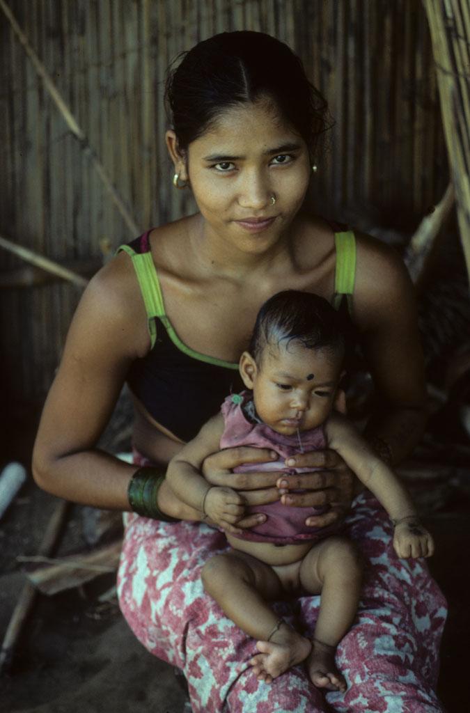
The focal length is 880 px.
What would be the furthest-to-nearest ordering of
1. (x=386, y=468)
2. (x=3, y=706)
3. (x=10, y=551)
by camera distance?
(x=10, y=551) → (x=3, y=706) → (x=386, y=468)

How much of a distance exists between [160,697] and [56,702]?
0.29 metres

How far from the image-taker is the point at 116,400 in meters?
2.22

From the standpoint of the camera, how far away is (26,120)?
400 cm

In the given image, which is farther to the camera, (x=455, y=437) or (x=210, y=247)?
(x=455, y=437)

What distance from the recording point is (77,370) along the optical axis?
2.09 meters

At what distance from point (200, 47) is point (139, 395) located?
86 cm

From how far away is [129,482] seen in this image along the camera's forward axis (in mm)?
2088

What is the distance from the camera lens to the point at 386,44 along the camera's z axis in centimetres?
372

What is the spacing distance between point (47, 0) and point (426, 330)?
2157 millimetres

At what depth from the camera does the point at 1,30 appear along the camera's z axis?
392 cm

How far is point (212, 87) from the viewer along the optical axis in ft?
5.85

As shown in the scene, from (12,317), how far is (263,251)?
253 cm

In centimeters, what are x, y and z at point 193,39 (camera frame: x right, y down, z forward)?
(-17, -129, 357)

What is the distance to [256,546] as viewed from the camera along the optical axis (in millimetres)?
1884

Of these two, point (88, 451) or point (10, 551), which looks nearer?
point (88, 451)

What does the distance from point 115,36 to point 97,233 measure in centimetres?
86

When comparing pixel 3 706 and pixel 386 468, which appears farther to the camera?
pixel 3 706

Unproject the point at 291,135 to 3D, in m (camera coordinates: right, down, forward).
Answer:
(0.12, -0.45, 1.80)

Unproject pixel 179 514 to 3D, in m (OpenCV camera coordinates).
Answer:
(-0.13, 0.36, 2.01)

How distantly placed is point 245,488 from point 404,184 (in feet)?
8.09

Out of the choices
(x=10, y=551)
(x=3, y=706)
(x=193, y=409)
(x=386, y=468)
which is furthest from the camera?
(x=10, y=551)

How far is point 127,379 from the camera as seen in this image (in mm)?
2254
